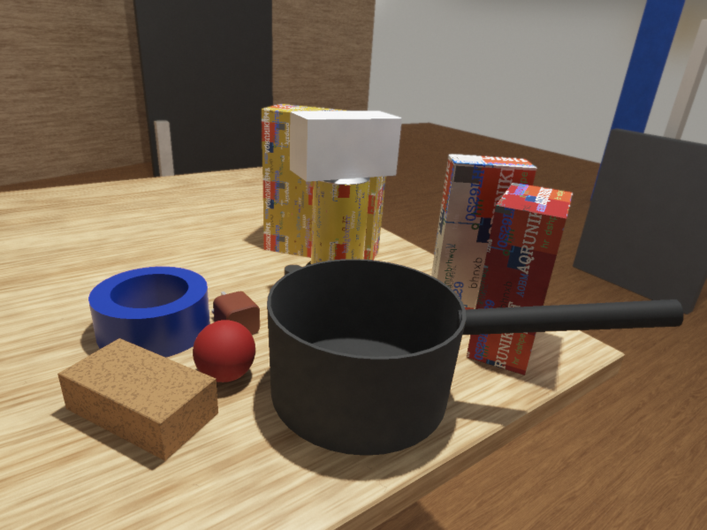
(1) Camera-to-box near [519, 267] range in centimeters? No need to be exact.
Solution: ~45 centimetres.
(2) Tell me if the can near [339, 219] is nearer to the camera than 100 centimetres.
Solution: Yes.
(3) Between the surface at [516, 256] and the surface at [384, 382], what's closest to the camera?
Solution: The surface at [384, 382].
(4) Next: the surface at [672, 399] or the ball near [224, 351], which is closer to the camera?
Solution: The ball near [224, 351].
